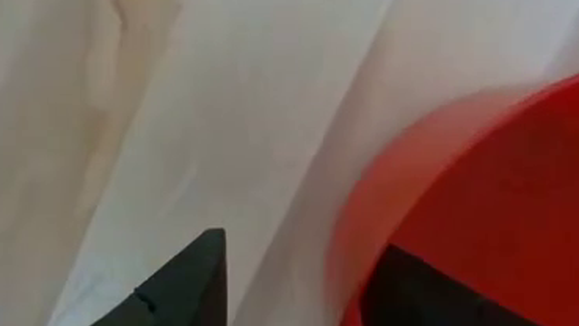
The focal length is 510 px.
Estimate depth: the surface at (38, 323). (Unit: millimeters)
125 millimeters
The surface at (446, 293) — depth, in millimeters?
79 millimeters
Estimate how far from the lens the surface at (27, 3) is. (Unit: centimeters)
11 centimeters
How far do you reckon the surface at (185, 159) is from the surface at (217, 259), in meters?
0.04 meters
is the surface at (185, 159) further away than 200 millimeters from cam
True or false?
False
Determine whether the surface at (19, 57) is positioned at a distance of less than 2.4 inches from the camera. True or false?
False
